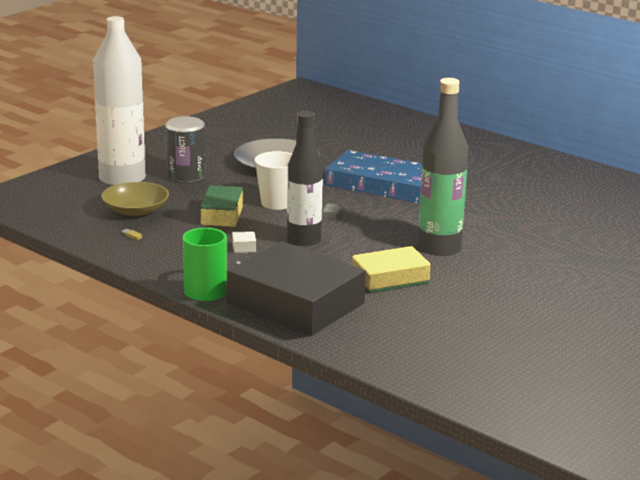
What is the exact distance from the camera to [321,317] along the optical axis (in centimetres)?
211.8

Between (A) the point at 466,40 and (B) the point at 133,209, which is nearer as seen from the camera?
(B) the point at 133,209

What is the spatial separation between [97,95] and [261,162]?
0.330m

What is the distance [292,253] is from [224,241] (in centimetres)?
11.7

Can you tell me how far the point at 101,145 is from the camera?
2.609 metres

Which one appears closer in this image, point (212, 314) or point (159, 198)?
point (212, 314)

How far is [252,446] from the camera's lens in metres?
3.351

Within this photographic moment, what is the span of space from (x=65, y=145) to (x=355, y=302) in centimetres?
313.8

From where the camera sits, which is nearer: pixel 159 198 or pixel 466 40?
pixel 159 198

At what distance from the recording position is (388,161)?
105.17 inches

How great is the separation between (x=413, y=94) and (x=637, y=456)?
4.472ft

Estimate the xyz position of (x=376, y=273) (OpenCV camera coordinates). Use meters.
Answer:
(0.091, 0.054, 2.230)

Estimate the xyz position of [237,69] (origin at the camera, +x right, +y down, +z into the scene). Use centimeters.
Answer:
(-35.5, -73.5, 598.4)

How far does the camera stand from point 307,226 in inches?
93.89

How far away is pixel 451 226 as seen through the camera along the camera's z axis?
2354 mm

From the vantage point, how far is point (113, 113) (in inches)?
101.09

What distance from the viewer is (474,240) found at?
243.5 cm
